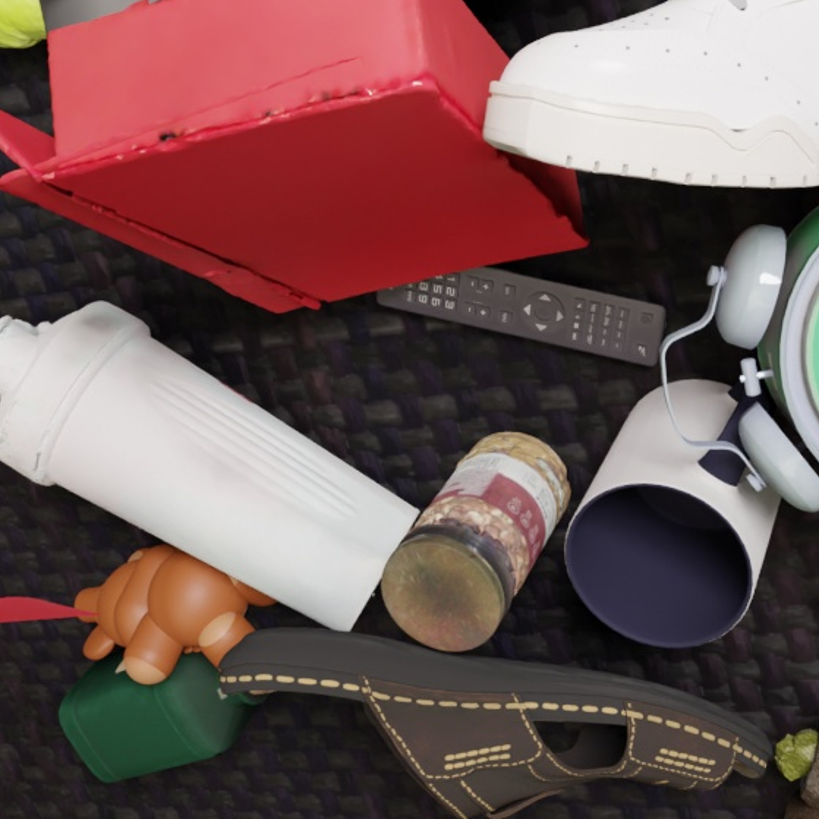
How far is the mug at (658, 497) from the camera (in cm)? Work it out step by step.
Endpoints: (674, 380), (674, 649)
Physical size ~ 11.5 cm
Size in the image = 649 - 380 = 269 px
Focal length ~ 1340 px
Depth = focal length * physical size / size in the image = 1340 * 11.5 / 269 = 57.3 cm
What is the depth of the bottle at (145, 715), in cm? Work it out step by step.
Endpoints: (71, 747), (254, 699)
Physical size ~ 10.6 cm
Size in the image = sqrt((254 - 71)**2 + (747 - 699)**2) = 189 px
Depth = focal length * physical size / size in the image = 1340 * 10.6 / 189 = 75.2 cm
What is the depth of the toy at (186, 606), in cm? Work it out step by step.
Endpoints: (83, 589), (221, 661)
Physical size ~ 8.4 cm
Size in the image = sqrt((221 - 83)**2 + (661 - 589)**2) = 156 px
Depth = focal length * physical size / size in the image = 1340 * 8.4 / 156 = 72.2 cm
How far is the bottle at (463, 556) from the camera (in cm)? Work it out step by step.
Endpoints: (535, 437), (415, 640)
Physical size ~ 10.9 cm
Size in the image = sqrt((535 - 415)**2 + (640 - 437)**2) = 236 px
Depth = focal length * physical size / size in the image = 1340 * 10.9 / 236 = 61.9 cm
